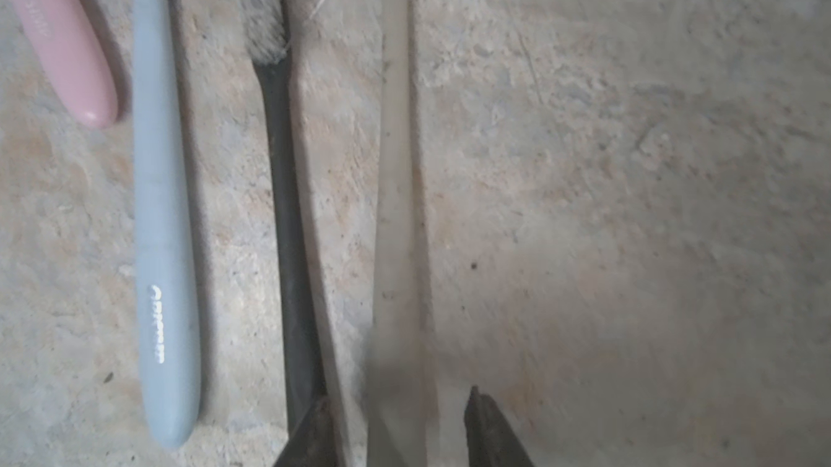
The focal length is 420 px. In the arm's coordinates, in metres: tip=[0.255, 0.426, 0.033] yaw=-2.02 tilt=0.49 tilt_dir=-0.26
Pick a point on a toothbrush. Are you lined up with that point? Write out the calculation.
Toothbrush: at (165, 274)
Spot straight below the gripper: (408, 387)
Error right in the image ≈ -0.064 m
Error up in the image ≈ 0.026 m
Image right, in the arm's axes = (cos(yaw), sin(yaw)) = (cos(-2.02), sin(-2.02)) = (-0.434, -0.901)
Image up, in the arm's axes = (-sin(yaw), cos(yaw)) = (0.901, -0.434)
Move = error right × image right + error up × image up = -0.064 × (-0.434, -0.901) + 0.026 × (0.901, -0.434) = (0.051, 0.046) m
Target = tip + move = (0.255, 0.426) + (0.051, 0.046) = (0.306, 0.472) m
Distance to move = √(0.051² + 0.046²) = 0.069 m
Lined up (within 0.02 m)? 0.069 ≥ 0.02, so no
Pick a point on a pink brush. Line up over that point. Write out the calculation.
Pink brush: at (49, 9)
Spot straight below the gripper: (408, 387)
Error right in the image ≈ -0.098 m
Error up in the image ≈ 0.093 m
Image right, in the arm's axes = (cos(yaw), sin(yaw)) = (cos(-2.02), sin(-2.02)) = (-0.434, -0.901)
Image up, in the arm's axes = (-sin(yaw), cos(yaw)) = (0.901, -0.434)
Move = error right × image right + error up × image up = -0.098 × (-0.434, -0.901) + 0.093 × (0.901, -0.434) = (0.126, 0.048) m
Target = tip + move = (0.255, 0.426) + (0.126, 0.048) = (0.381, 0.474) m
Distance to move = √(0.126² + 0.048²) = 0.135 m
Lined up to begin with (within 0.02 m)? 0.135 ≥ 0.02, so no
